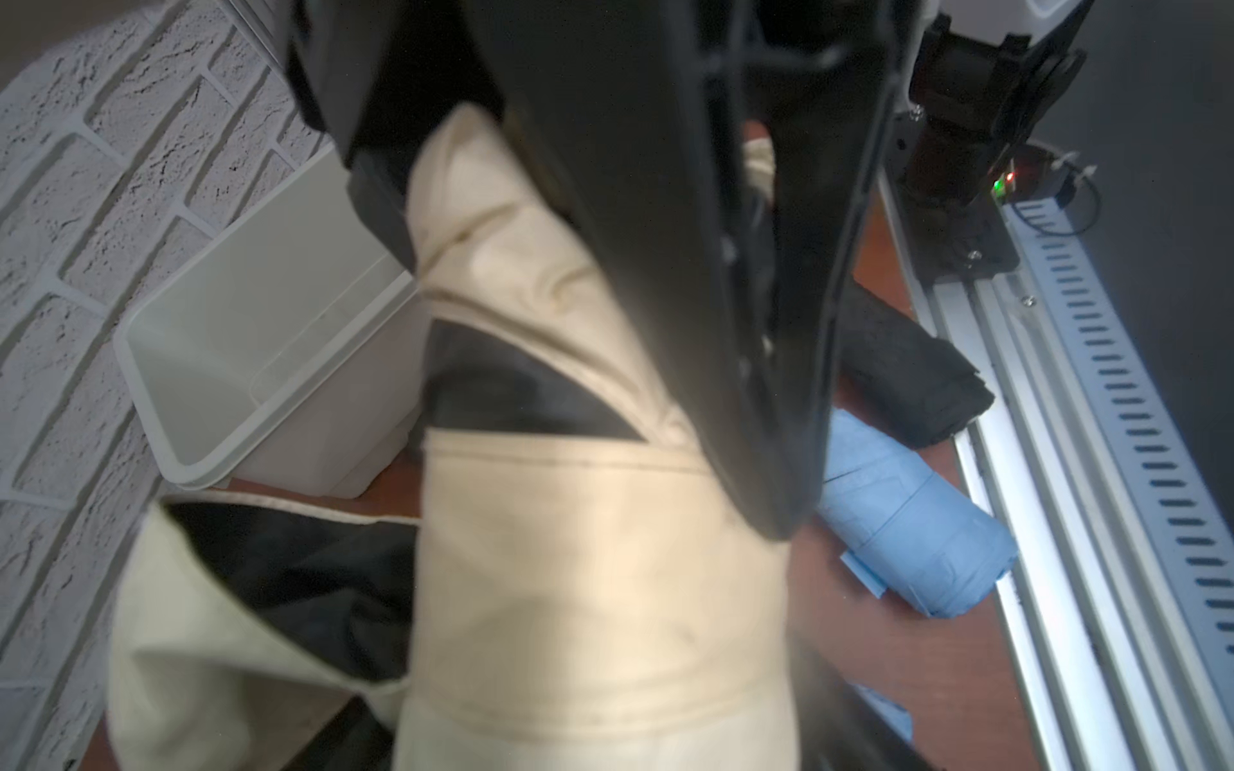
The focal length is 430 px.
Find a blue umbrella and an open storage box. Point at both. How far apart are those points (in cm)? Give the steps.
Blue umbrella: pixel (914, 521), depth ≈ 26.5 cm
Open storage box: pixel (200, 374), depth ≈ 43.3 cm
Difference in the image plane ≈ 60.4 cm
Depth difference = 43.3 − 26.5 = 16.8 cm
Distance = √(difference in the image plane² + depth difference²) = √(60.4² + 16.8²) = 62.7 cm
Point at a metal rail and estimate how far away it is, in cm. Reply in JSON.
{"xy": [1067, 468], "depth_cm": 29.1}
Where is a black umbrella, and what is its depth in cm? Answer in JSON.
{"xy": [914, 374], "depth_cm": 30.0}
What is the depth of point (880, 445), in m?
0.288
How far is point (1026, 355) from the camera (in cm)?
32.7
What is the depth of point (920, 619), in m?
0.280
